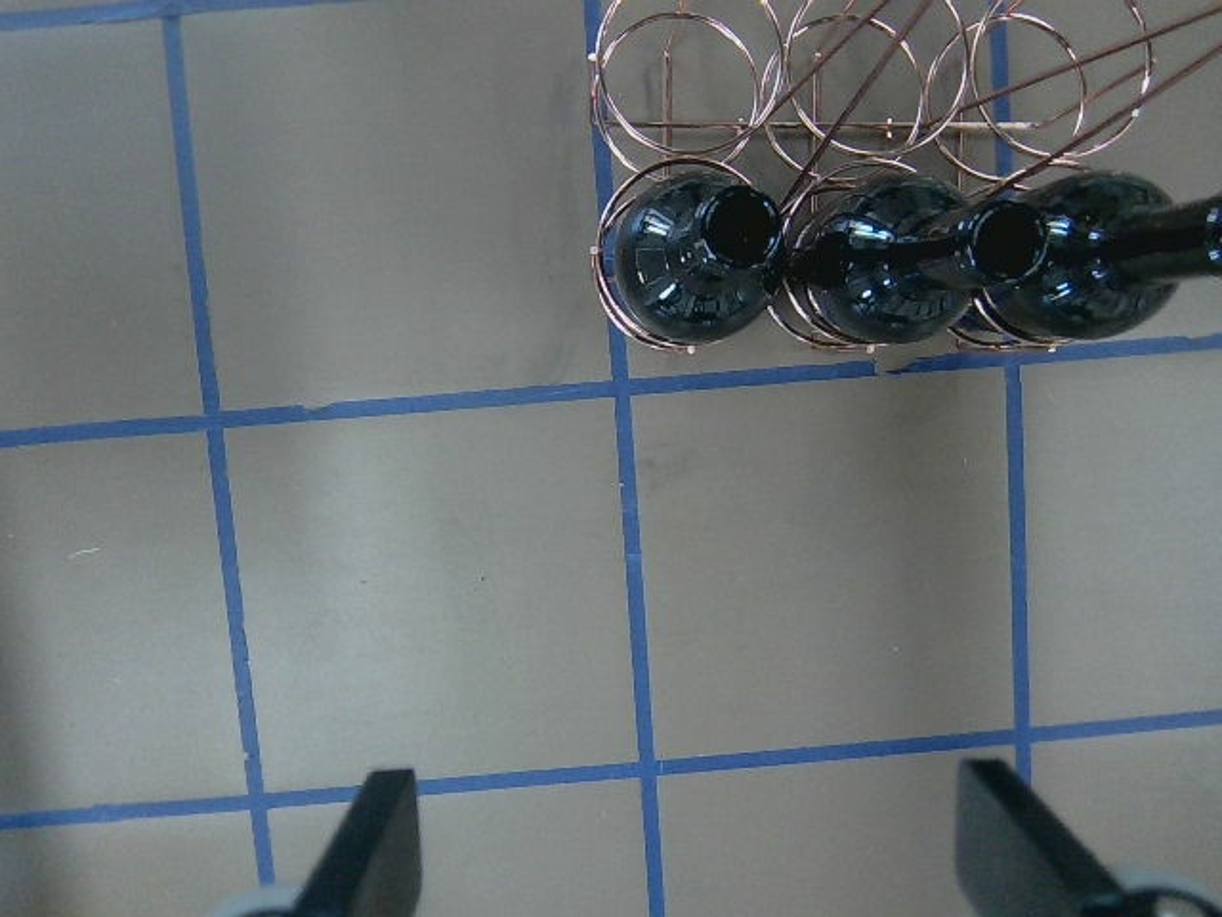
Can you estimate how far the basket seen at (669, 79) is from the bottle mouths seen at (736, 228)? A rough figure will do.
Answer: 23 centimeters
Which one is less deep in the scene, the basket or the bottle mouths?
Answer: the bottle mouths
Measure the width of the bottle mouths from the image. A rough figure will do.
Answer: 3 centimeters
